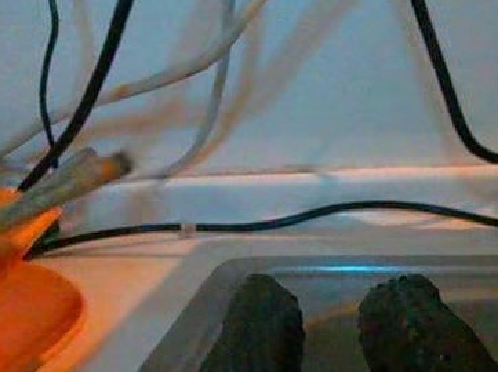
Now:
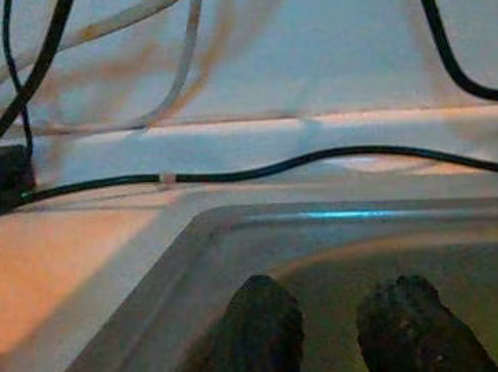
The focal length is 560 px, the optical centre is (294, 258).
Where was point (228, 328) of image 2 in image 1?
on the gripper
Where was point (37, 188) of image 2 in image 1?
[62, 234]
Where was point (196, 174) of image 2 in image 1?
[216, 223]
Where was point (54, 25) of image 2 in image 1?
[92, 85]
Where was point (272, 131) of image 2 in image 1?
[290, 185]
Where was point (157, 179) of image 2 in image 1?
[178, 228]
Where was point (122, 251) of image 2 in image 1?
[146, 300]
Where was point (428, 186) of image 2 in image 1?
[439, 241]
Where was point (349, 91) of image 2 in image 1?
[364, 149]
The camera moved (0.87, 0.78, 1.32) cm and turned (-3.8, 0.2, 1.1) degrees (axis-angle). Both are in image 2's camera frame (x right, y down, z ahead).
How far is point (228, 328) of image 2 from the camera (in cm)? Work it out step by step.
Same point in image 1: it moves with the camera, so can't triangulate
Estimated depth ~ 8.8 cm
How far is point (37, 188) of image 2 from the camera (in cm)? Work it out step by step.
Same point in image 1: (62, 234)
Lens distortion: small
With the camera's turn undone = (62, 234) rotated by (3.8, -0.2, -1.1) degrees = (58, 201)
Shift in x = 58 - 37 = 21 px
Pixels from centre = 58 - 294 = -236 px
Depth = (focal length * move right - pixels from centre * move ahead) / shift = (560 * 0.87 - (-236) * 1.32) / 21 = (487.2 - (-311.52)) / 21 = 798.72 / 21 = 38.0 cm
